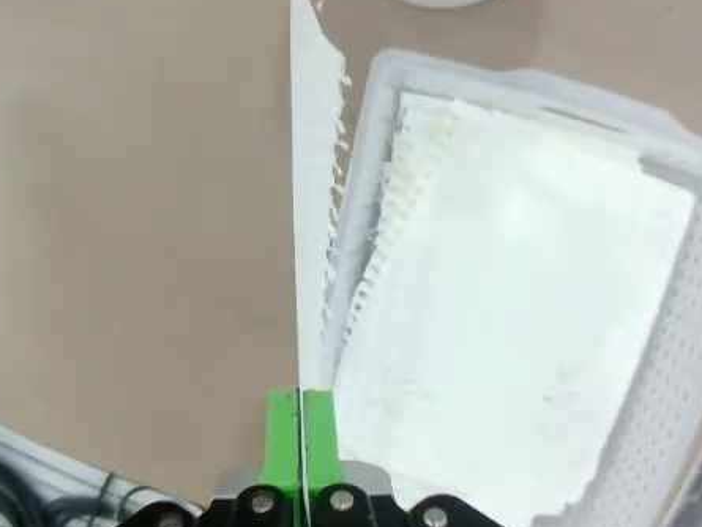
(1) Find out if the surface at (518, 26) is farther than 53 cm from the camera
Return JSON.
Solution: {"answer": false}
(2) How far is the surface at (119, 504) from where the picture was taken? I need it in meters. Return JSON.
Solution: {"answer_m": 0.57}
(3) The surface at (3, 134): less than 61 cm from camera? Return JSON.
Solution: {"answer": true}
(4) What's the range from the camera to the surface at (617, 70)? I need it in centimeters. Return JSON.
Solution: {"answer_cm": 31}
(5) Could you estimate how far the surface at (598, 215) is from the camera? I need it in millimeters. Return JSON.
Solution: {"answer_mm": 316}
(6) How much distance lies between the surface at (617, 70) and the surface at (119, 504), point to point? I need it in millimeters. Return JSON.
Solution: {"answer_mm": 623}
